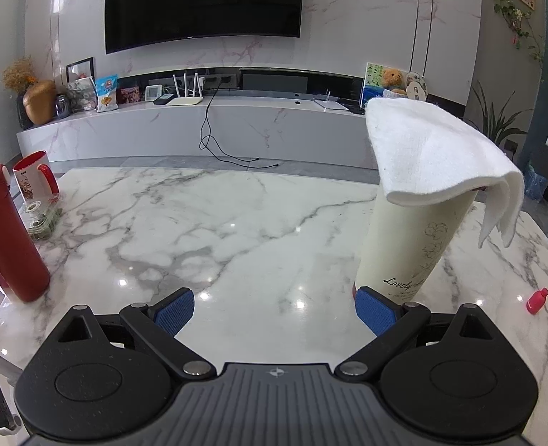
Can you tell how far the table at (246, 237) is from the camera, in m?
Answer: approximately 0.349 m
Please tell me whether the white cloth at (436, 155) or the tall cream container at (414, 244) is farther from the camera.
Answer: the tall cream container
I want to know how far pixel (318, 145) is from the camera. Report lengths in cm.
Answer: approximately 142.5 cm
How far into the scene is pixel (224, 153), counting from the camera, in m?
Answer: approximately 1.477 m
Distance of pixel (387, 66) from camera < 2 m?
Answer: yep
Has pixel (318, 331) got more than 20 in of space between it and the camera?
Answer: nope
